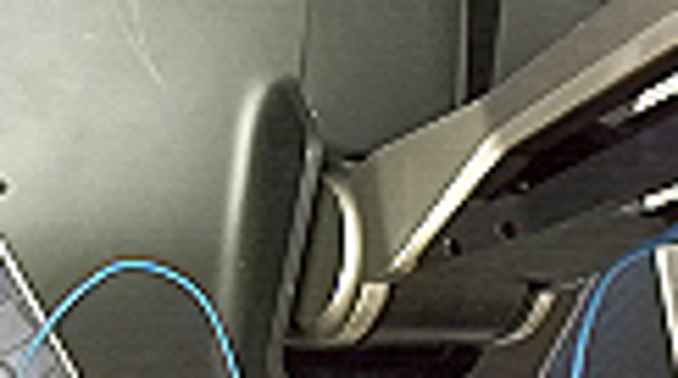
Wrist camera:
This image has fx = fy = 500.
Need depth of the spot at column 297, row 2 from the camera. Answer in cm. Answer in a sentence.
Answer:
The spot at column 297, row 2 lies at roughly 36.7 cm from the camera.
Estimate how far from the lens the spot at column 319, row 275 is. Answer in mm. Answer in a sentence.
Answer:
The distance between the lens and the spot at column 319, row 275 is 313 mm.
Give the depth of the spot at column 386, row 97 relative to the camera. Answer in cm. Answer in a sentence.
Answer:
The spot at column 386, row 97 appears at a camera distance of 44.0 cm.
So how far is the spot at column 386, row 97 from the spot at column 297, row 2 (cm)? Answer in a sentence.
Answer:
A straight line from the spot at column 386, row 97 to the spot at column 297, row 2 would be 11.5 cm long.
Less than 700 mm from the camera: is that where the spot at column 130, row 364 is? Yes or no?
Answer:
Yes.
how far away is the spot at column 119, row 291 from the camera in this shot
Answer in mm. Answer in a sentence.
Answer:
Relative to the camera, the spot at column 119, row 291 sits at a depth of 292 mm.
